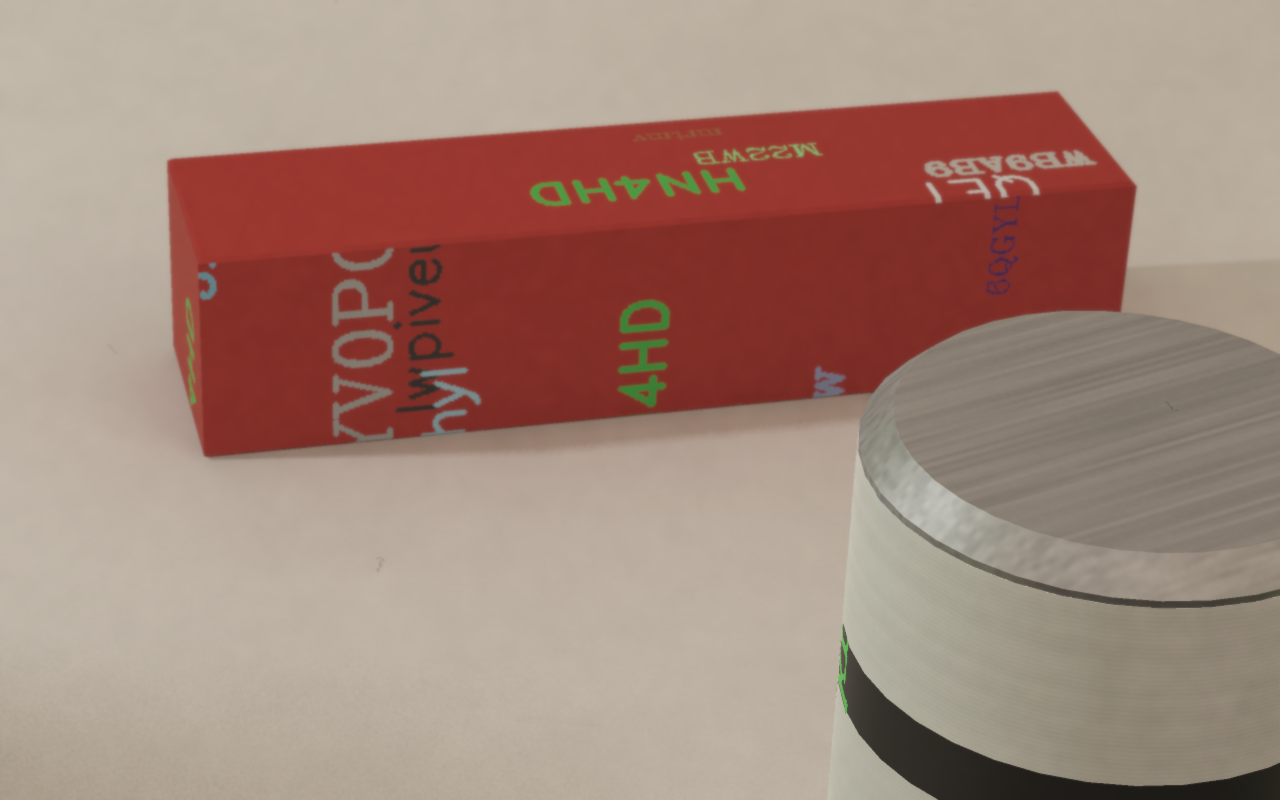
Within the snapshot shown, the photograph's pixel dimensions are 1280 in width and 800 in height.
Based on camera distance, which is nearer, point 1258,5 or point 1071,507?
point 1071,507

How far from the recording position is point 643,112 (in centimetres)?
76.9

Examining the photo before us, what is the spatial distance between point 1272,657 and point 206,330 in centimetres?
27.3

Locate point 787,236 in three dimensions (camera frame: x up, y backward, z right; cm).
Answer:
(3.1, -63.9, 2.8)

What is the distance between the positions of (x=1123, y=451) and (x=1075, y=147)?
26.3 centimetres

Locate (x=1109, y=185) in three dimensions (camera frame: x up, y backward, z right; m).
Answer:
(0.041, -0.652, 0.091)

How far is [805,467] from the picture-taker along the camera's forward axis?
0.638 meters

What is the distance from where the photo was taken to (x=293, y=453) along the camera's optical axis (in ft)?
2.084

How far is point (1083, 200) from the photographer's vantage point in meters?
0.652

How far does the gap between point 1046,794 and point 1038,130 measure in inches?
11.28

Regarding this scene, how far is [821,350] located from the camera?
2.146 ft

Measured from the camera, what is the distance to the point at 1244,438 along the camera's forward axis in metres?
0.414

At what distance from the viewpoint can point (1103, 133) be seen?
2.523 ft

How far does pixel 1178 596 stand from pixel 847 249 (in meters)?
0.261

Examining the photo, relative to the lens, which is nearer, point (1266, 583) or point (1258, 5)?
point (1266, 583)

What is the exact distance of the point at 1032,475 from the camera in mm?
404

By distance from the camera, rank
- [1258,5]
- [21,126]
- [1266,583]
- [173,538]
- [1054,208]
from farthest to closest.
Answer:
[1258,5]
[21,126]
[1054,208]
[173,538]
[1266,583]
